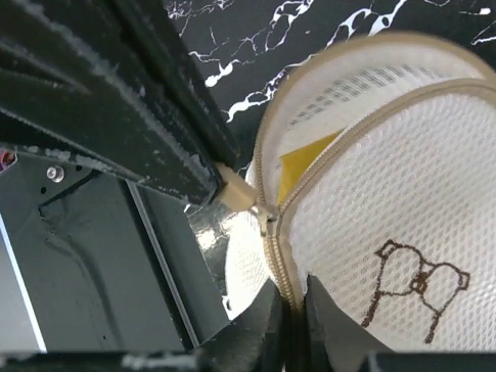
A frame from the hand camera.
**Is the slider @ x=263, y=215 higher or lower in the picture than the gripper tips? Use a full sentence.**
In the picture, the slider @ x=263, y=215 appears higher than the gripper tips.

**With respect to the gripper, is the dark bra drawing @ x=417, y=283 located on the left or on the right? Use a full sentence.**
To bring the tool in line with the dark bra drawing @ x=417, y=283, nudge it right.

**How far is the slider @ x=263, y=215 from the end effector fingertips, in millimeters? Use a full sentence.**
The separation between the fingertips and the slider @ x=263, y=215 measures 41 millimeters.

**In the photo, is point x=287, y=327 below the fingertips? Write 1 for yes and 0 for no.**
1.

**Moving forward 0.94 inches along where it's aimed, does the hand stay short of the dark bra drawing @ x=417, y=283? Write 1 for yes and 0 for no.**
0

